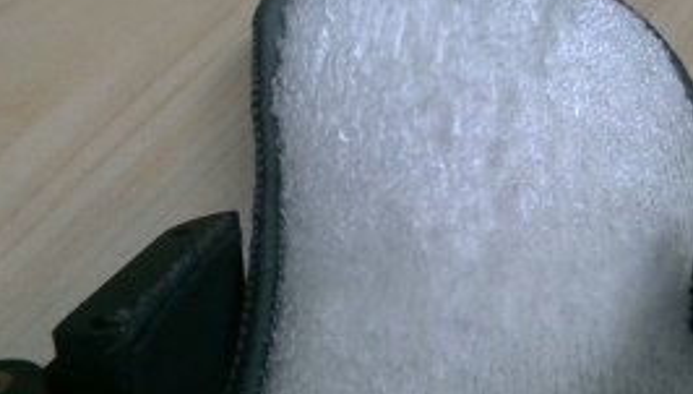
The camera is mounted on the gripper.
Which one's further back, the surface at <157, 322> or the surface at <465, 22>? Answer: I think the surface at <465, 22>.
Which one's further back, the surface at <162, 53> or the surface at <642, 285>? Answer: I think the surface at <162, 53>.
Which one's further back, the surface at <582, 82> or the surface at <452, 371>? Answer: I think the surface at <582, 82>.
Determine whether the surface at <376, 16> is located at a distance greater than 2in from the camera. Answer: yes
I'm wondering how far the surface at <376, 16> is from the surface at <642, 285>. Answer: Somewhere around 2.5in.
